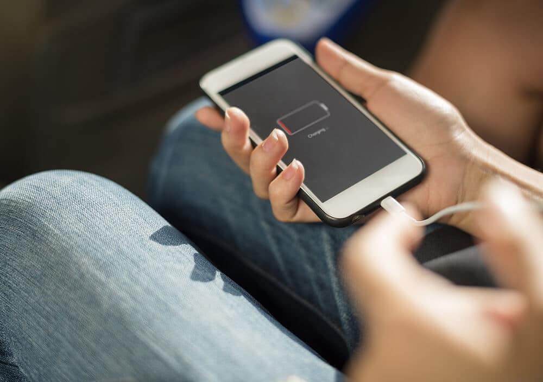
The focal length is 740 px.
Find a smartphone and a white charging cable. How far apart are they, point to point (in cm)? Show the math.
Smartphone: at (317, 130), depth ≈ 44.4 cm
White charging cable: at (434, 218), depth ≈ 39.9 cm
Difference across the image ≈ 7.9 cm
Depth difference = 44.4 − 39.9 = 4.5 cm
Distance = √(difference across the image² + depth difference²) = √(7.9² + 4.5²) = 9.1 cm
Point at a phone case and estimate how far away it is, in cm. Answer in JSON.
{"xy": [368, 207], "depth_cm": 41.7}
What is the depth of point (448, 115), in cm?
43.7
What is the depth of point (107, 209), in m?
0.40
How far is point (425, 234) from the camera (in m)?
0.41
